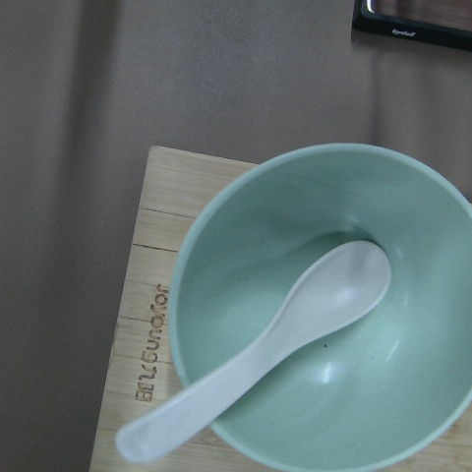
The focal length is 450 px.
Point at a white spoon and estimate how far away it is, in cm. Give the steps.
Pixel: (339, 289)
Opposite edges: (117, 447), (386, 255)
Apparent size = sqrt((386 - 117)**2 + (447 - 255)**2) = 330 px
Physical size ~ 14.7 cm
Distance = focal length * physical size / apparent size = 450 * 14.7 / 330 = 20.0 cm
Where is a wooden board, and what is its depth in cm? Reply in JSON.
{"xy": [182, 181], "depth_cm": 28.1}
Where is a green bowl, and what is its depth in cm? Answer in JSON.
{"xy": [372, 390], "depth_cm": 21.7}
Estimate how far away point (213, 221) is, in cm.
17.7
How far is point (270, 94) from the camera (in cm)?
30.6
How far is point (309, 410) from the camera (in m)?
0.22
